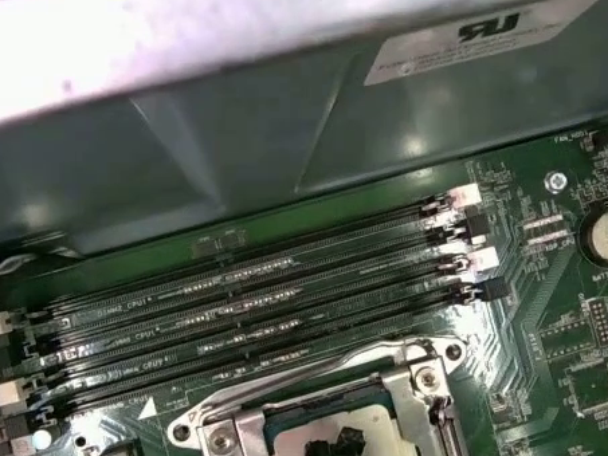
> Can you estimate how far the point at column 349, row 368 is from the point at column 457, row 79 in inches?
4.4 in
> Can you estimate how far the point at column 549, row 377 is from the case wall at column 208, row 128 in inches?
6.3 in
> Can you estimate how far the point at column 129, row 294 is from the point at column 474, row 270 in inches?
4.4 in
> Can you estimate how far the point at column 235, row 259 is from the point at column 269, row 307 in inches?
0.8 in
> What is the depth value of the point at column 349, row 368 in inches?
6.9 in
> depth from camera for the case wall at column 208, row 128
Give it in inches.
3.2 in
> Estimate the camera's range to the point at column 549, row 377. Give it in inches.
7.2 in
